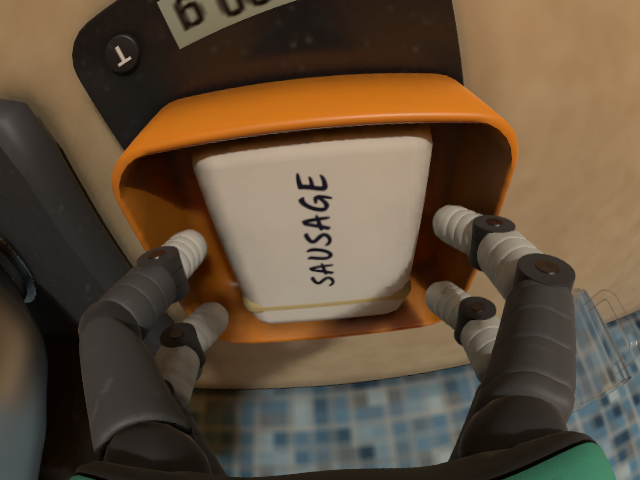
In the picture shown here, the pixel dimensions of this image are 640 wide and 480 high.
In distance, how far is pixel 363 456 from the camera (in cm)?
34.6

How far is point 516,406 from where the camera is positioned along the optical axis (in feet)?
0.124

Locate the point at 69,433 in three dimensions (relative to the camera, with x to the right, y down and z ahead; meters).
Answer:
(-0.217, 0.168, 0.182)

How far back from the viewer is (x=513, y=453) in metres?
0.029

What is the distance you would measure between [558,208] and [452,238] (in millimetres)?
171

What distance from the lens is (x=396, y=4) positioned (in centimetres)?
10.2

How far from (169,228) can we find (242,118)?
0.074m

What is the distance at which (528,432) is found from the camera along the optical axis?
3.3 cm

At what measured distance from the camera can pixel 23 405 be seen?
4.30 inches

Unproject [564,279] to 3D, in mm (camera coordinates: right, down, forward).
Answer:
(62, 10, 65)

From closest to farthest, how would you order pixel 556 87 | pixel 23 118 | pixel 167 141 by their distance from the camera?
pixel 167 141 < pixel 23 118 < pixel 556 87

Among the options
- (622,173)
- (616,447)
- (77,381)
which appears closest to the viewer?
(622,173)

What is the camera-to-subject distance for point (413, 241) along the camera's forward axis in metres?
0.138

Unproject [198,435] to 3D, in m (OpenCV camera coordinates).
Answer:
(-0.037, 0.059, 0.080)

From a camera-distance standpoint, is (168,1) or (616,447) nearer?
(168,1)

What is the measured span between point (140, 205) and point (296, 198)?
64 mm

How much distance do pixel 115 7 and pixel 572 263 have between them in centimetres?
40.8

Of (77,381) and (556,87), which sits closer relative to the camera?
(556,87)

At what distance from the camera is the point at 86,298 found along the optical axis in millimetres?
198

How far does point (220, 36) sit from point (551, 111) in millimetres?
188

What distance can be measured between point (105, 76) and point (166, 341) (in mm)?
121

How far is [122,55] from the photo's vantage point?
4.07 inches

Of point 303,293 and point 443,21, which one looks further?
point 303,293
